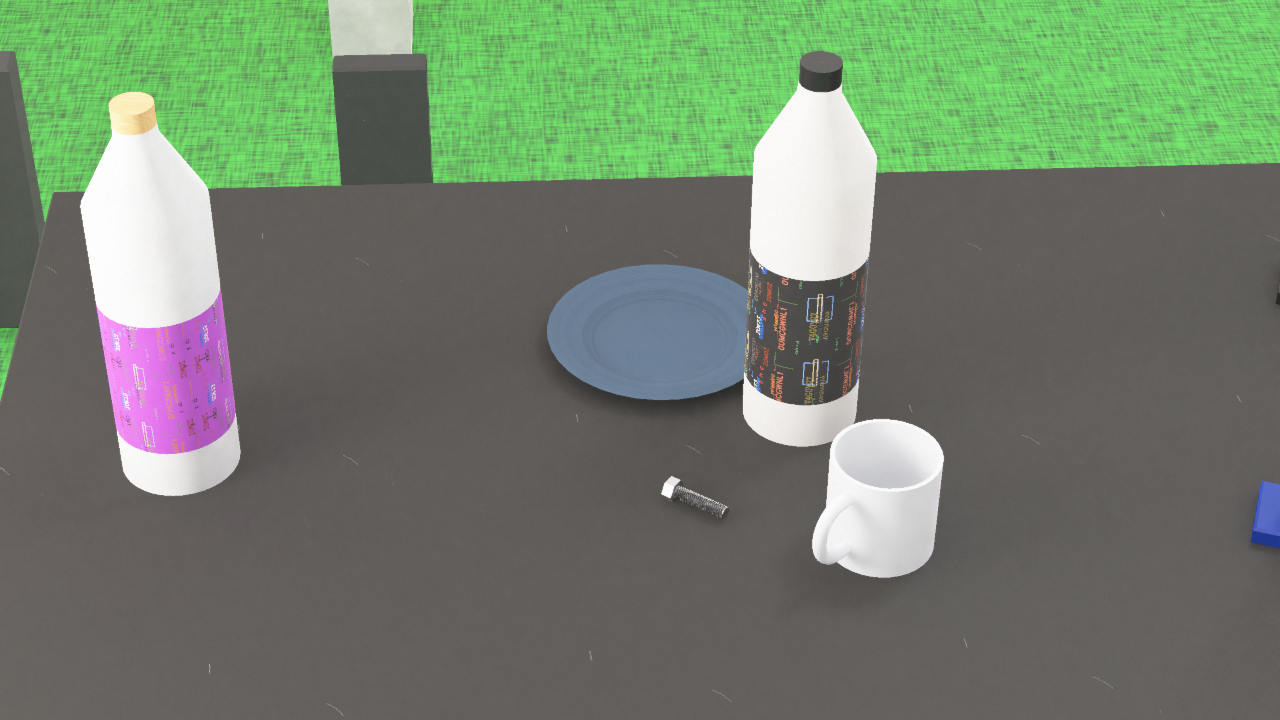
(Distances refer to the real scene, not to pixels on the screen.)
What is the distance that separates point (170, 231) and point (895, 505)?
53.3 cm

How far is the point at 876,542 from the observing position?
1669mm

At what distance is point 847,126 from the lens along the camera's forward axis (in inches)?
65.48

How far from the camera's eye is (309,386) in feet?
6.093

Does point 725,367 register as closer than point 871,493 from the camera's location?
No

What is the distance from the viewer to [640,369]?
187.1cm

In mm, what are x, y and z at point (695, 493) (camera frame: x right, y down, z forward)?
(41, 98, 1741)

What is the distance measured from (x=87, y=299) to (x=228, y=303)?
116mm

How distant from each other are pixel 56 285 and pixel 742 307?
568mm

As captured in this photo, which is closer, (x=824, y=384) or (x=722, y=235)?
(x=824, y=384)

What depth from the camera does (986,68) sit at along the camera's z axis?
3830mm

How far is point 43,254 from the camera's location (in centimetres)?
199.6

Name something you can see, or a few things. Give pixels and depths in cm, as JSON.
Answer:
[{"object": "plate", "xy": [652, 331], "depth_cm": 191.1}, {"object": "bottle", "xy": [160, 308], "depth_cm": 164.9}]

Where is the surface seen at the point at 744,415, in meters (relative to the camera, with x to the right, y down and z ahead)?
(0.081, 0.043, 1.830)

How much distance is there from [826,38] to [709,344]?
2085mm

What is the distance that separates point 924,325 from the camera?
1928mm

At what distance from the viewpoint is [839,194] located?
5.469 ft
